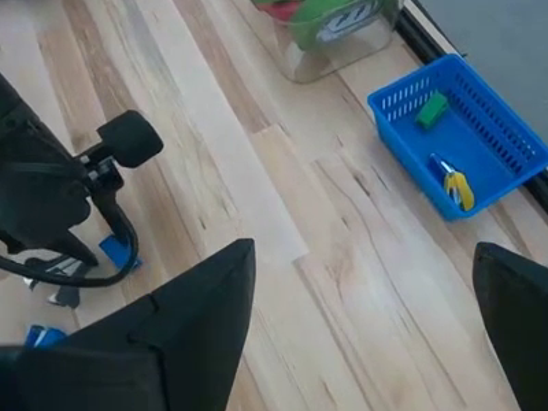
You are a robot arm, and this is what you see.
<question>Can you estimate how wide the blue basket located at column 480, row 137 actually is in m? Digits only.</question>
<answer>0.155</answer>
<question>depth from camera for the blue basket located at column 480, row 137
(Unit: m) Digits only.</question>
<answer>0.476</answer>
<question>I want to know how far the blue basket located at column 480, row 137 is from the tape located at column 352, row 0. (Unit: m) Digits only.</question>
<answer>0.195</answer>
